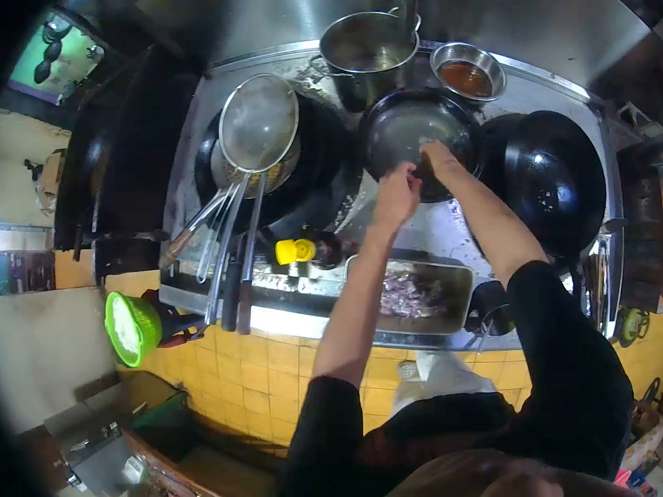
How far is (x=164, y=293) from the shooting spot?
2.328 feet

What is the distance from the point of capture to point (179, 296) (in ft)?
2.25

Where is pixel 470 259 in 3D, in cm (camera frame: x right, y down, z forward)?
(33.5, 2.7, 55.7)

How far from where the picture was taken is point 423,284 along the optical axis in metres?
0.57

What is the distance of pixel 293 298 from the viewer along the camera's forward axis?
26.81 inches

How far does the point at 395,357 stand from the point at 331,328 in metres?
1.02

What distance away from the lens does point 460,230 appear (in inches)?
22.21

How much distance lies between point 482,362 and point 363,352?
1208 mm

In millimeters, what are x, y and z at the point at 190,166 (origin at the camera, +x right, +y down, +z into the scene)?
(-480, -271, 731)

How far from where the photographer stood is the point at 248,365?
4.698ft

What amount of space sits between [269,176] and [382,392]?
48.12 inches

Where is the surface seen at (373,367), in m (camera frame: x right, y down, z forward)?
(0.214, 0.646, 1.268)

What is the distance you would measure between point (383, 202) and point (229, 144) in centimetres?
43.7

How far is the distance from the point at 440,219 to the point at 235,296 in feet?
1.67

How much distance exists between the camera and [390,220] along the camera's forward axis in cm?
37.5

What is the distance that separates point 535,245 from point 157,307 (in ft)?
4.50

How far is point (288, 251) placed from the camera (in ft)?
1.08

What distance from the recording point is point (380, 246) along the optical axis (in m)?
0.37
